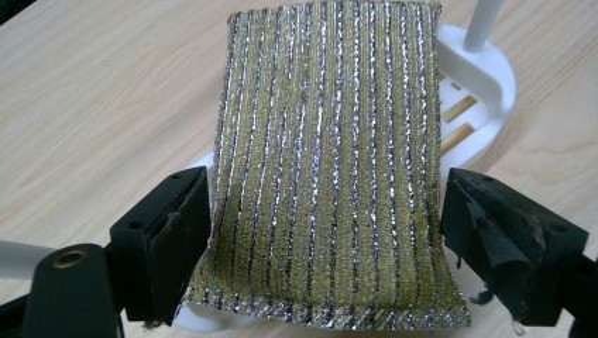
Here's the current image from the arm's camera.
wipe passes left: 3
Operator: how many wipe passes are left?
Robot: There are 3 wipe passes left.
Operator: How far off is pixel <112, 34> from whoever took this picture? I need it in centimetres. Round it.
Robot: 22
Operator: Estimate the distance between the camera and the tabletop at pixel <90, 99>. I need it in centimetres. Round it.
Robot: 20
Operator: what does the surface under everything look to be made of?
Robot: Light wood or wood-look laminate
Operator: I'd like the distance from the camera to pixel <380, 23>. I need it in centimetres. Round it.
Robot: 11
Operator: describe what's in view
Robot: A sparkly gold and silver striped pad sits over a white plastic rack with slots and upright posts. Black gripper fingers are on either side of it. Everything is above a light wood-grain surface.
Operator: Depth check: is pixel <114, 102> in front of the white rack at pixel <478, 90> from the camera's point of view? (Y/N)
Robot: N.
